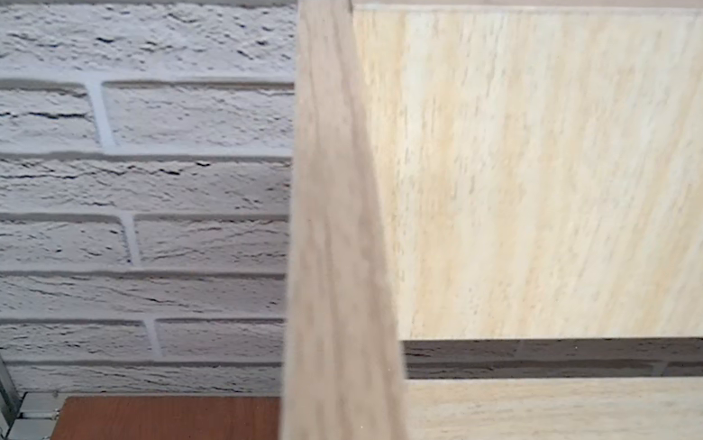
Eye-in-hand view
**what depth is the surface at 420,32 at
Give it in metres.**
I'd estimate 0.133 m.

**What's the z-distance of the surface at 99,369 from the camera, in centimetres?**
That's 52.4 cm.

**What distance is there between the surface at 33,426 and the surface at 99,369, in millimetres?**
It comes to 72 mm.

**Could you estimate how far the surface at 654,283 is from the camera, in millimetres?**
It's about 167 mm away.

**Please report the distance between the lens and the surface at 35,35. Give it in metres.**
Roughly 0.377 m.

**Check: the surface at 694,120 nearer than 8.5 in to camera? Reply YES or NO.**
YES.

